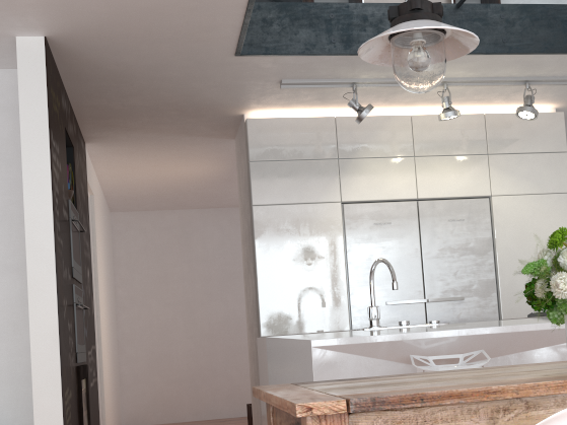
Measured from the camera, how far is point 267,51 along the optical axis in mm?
5201

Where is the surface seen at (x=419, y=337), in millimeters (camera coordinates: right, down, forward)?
(669, 614, 4368)

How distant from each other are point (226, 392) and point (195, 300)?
1.14m

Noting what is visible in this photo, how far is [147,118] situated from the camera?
650 cm

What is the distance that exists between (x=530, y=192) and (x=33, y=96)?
12.0 feet

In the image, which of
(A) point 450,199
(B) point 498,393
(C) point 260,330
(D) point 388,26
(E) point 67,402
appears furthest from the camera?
(A) point 450,199

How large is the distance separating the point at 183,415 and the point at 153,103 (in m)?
5.36

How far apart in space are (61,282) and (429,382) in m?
2.74

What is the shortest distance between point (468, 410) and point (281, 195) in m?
4.23

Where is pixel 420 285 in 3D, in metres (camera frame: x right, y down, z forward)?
(0.98, 0.52, 6.39)

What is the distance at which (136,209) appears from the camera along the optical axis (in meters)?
10.6

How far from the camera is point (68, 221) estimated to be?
534cm

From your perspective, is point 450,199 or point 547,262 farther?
point 450,199

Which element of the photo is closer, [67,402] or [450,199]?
[67,402]

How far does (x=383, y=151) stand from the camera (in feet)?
21.3

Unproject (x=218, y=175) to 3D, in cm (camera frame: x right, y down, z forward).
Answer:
(-63, -35, 885)

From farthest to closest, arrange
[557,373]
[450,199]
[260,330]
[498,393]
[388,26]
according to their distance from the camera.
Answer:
[450,199] > [260,330] > [388,26] > [557,373] > [498,393]

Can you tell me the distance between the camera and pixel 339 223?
251 inches

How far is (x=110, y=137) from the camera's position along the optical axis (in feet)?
23.0

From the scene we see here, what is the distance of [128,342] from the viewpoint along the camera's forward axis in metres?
10.6

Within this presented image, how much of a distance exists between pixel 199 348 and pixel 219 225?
1484mm

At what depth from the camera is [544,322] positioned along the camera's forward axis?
4.55 meters

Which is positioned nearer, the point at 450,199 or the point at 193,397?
the point at 450,199
